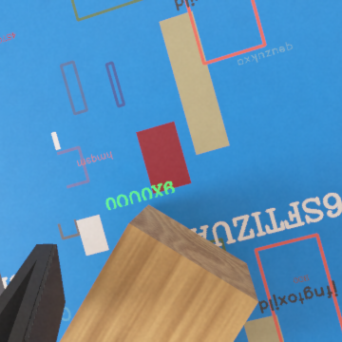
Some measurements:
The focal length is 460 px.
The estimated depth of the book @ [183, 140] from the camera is 12.9 centimetres.
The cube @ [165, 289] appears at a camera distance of 10.0 centimetres.
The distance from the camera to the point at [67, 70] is 13.1 centimetres.
